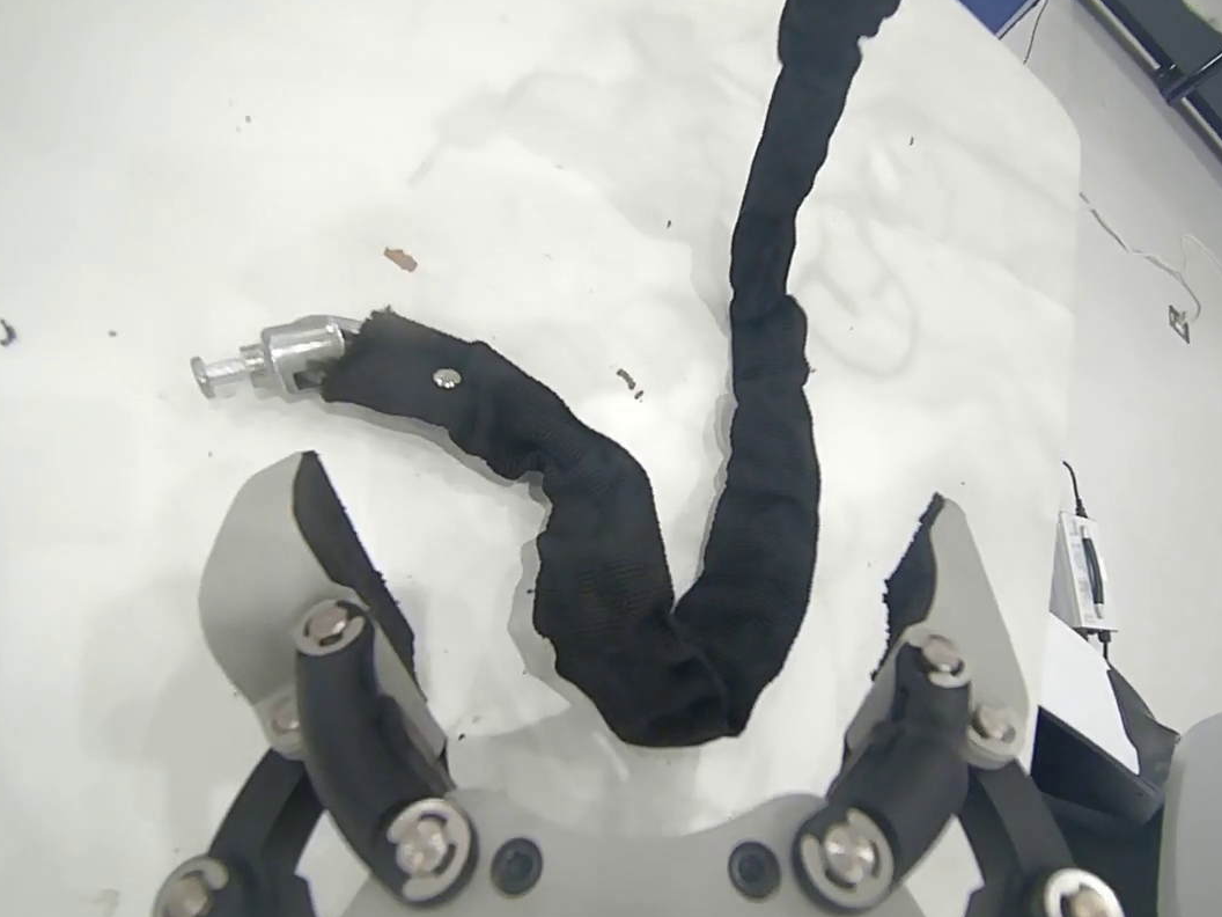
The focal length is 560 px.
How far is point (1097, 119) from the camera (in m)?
2.260
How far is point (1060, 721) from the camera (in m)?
0.571
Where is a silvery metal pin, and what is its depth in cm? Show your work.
Pixel: (264, 360)
Edges: (198, 385), (347, 341)
Size in pixels = √((347 - 198)² + (385 - 341)²) = 155 px
True size ≈ 3.8 cm
Distance from the camera = focal length · true size / size in pixels = 560 · 3.8 / 155 = 13.7 cm
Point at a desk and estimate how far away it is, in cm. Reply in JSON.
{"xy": [160, 86], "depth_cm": 15.7}
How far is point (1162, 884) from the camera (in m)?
0.260
